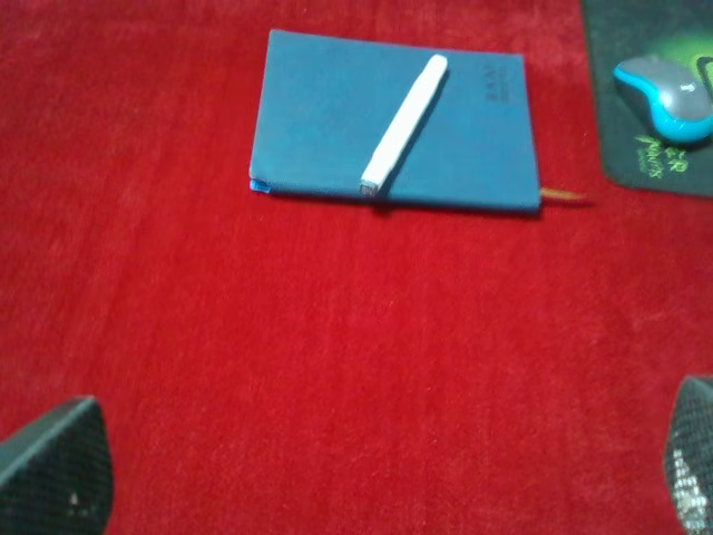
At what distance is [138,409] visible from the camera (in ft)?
1.306

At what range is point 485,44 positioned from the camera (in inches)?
23.88

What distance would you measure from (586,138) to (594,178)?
0.042m

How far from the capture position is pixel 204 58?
1.860ft

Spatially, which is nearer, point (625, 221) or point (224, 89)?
point (625, 221)

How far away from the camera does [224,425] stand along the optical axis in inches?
15.64

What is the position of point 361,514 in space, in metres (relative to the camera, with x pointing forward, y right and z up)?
(0.376, 0.003, -0.138)

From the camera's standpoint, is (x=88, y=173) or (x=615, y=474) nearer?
(x=615, y=474)

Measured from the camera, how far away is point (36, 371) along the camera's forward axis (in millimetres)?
406

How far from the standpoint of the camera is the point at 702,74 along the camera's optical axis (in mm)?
609

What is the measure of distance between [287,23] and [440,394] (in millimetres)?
361

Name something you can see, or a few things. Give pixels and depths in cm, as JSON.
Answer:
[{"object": "notebook", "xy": [335, 124], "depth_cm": 51.5}, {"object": "mouse", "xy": [667, 99], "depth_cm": 53.7}]

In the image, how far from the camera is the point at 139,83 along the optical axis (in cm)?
54.5

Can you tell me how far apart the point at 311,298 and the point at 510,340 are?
0.439 ft

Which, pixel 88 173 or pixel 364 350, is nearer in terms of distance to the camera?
pixel 364 350

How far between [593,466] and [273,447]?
0.188 metres

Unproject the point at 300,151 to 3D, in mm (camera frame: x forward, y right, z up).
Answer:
(498, -41, 83)

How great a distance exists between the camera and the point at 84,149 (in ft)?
1.650
